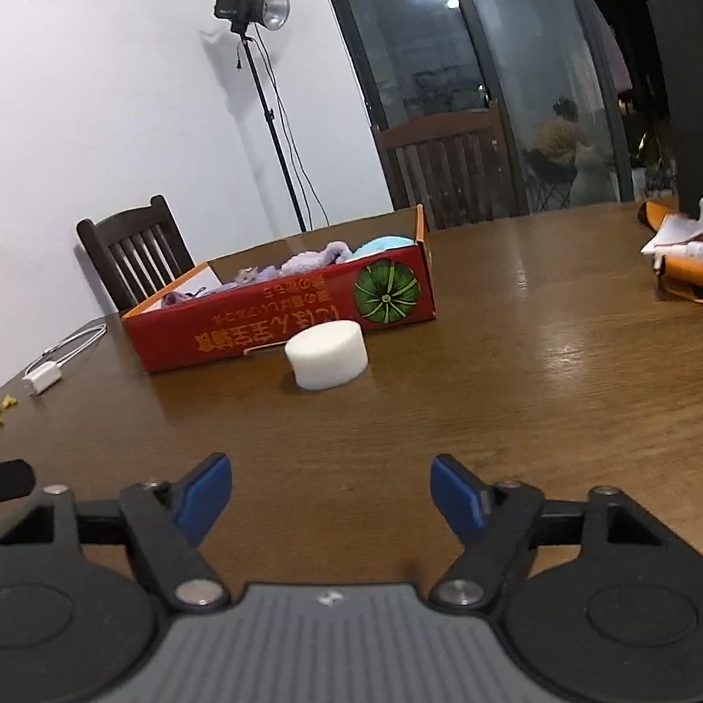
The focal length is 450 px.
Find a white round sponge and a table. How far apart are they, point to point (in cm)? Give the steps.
White round sponge: at (326, 353), depth ~ 32.3 cm
Table: at (630, 404), depth ~ 21.0 cm
Gap across the image ~ 17.5 cm
Depth gap = 32.3 - 21.0 = 11.3 cm
Straight-line distance = sqrt(gap across the image**2 + depth gap**2) = sqrt(17.5**2 + 11.3**2) = 20.8 cm
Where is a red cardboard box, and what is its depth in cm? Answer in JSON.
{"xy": [283, 315], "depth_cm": 40.9}
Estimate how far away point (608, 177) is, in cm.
173.8
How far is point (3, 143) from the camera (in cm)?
71.4
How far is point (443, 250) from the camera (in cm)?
57.9
